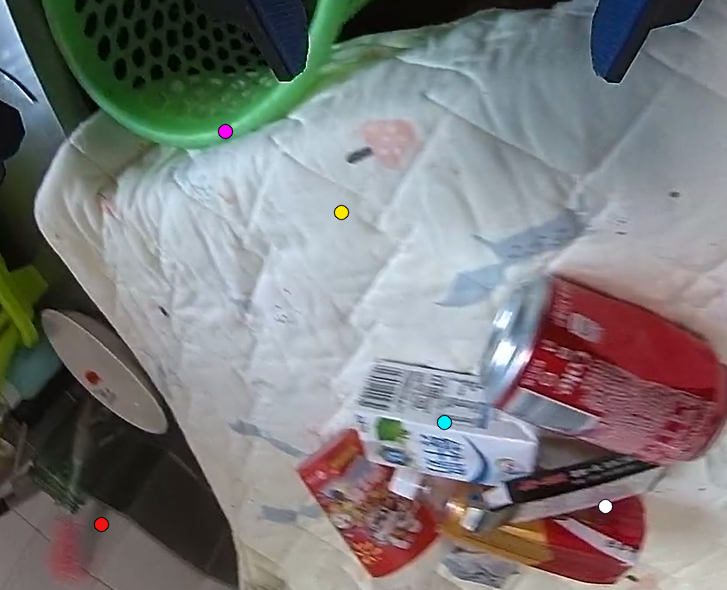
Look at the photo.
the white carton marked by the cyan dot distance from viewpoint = 11.3 inches
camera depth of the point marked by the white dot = 12.7 inches
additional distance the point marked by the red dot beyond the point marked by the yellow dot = 15.5 inches
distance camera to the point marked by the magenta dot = 12.2 inches
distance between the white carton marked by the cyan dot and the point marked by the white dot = 5.8 inches
